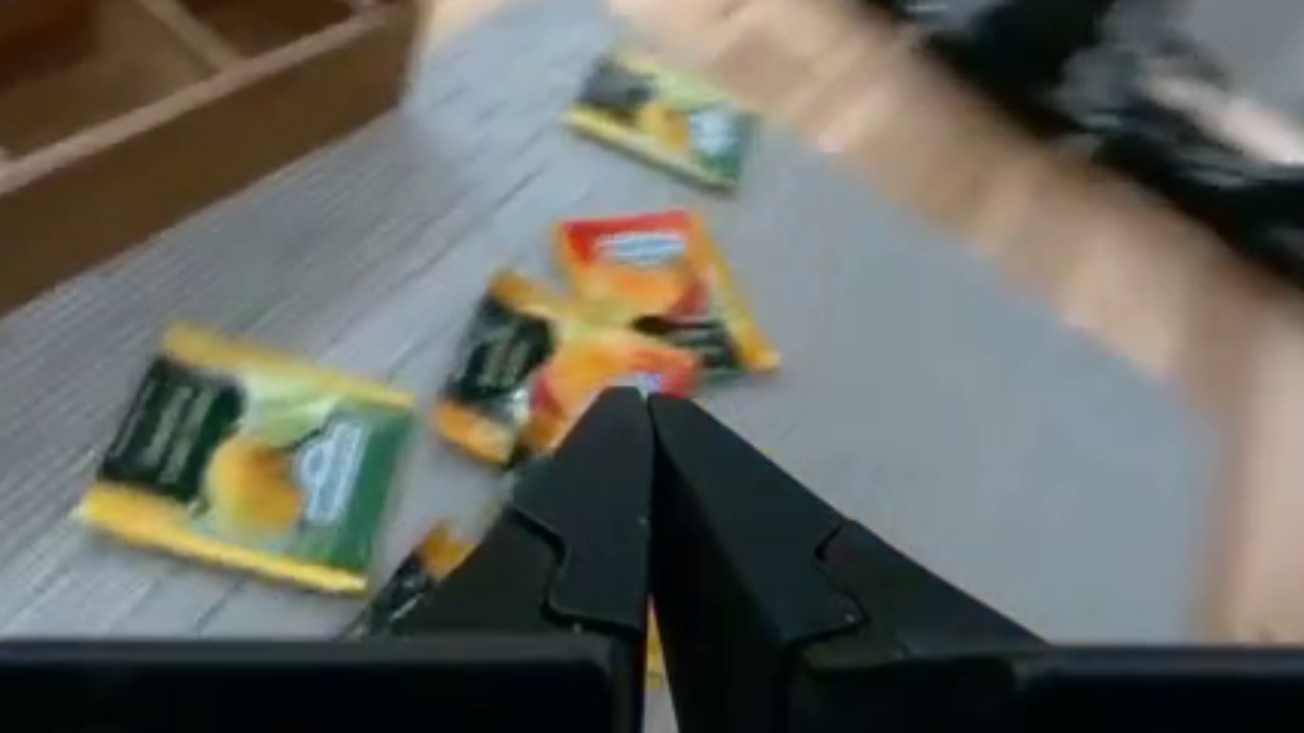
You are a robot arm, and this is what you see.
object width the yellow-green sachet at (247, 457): 78mm
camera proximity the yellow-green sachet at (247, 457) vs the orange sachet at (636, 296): the yellow-green sachet
